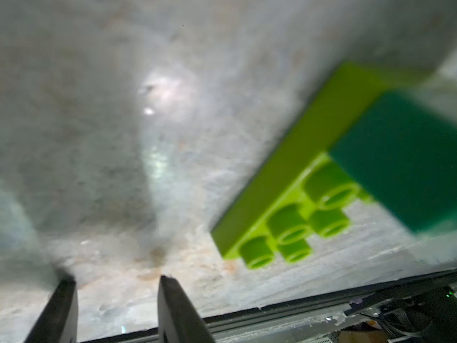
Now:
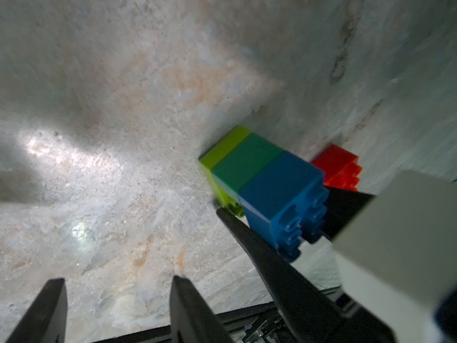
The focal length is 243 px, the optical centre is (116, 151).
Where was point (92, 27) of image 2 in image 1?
out of view
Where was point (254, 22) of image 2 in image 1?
out of view
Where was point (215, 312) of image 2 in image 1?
[301, 296]
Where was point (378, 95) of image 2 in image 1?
out of view
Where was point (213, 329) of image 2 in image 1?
on the gripper
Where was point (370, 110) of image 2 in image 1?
out of view
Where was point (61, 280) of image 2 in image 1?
on the gripper
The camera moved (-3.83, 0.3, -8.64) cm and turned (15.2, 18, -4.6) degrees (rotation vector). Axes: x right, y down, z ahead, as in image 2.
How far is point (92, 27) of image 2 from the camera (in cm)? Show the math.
Same point in image 1: out of view, so can't triangulate
Depth by eye ≈ 8.6 cm
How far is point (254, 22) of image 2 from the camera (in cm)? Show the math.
Same point in image 1: out of view, so can't triangulate
Depth by eye ≈ 11.1 cm
